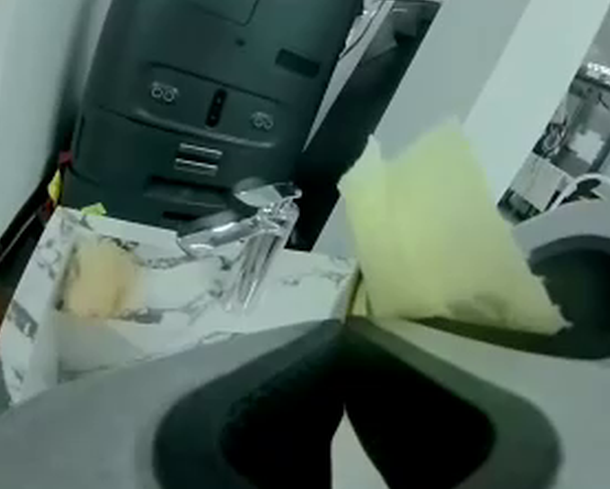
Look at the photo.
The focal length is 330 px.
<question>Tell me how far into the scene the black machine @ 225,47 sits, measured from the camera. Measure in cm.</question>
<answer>59.7cm or so.</answer>
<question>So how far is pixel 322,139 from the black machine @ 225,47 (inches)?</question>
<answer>Straight line: 24.9in.</answer>
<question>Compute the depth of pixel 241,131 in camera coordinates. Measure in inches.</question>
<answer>It's roughly 29.1in from the lens.</answer>
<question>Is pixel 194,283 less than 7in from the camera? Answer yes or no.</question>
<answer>No.</answer>
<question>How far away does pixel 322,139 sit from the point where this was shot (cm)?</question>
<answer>118.5cm or so.</answer>
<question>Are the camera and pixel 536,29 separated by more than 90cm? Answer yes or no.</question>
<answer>No.</answer>
